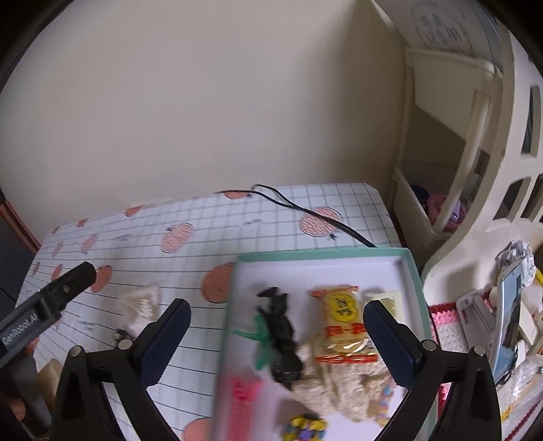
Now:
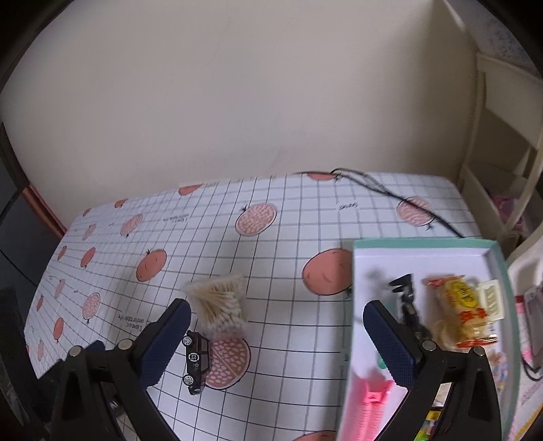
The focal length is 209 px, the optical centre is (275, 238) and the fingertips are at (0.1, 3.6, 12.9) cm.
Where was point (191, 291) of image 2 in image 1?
[123, 299]
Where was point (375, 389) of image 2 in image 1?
[242, 386]
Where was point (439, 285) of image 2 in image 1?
[321, 297]
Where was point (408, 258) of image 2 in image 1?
[294, 270]
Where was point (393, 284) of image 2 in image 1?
[261, 295]
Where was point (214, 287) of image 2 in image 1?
[136, 295]
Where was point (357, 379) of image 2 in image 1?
[230, 375]
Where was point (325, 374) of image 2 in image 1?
[210, 369]
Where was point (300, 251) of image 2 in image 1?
[204, 265]
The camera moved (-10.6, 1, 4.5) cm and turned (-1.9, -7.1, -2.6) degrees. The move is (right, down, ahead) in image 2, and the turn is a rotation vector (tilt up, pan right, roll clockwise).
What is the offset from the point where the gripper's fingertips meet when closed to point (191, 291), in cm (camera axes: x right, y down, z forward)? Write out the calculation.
Match in image 1: (123, 299)
Lens distortion: too large to triangulate
Depth by eye ~ 23.5 cm
Right of the camera ~ -10.2 cm
Down from the camera ~ 6.4 cm
From the fingertips = (right, down, depth) - fingertips = (-10.2, 6.4, 23.5) - (0.1, 3.6, 12.9) = (-10.3, 2.8, 10.6) cm
Is that point where the fingertips would close? no
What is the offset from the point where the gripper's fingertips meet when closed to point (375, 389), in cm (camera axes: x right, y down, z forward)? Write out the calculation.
Match in image 1: (242, 386)
Lens distortion: too large to triangulate
Depth by eye ~ 14.3 cm
Right of the camera ~ 9.5 cm
Down from the camera ~ 14.3 cm
From the fingertips = (right, down, depth) - fingertips = (9.5, 14.3, 14.3) - (0.1, 3.6, 12.9) = (9.4, 10.7, 1.4) cm
Is that point where the fingertips would close? no
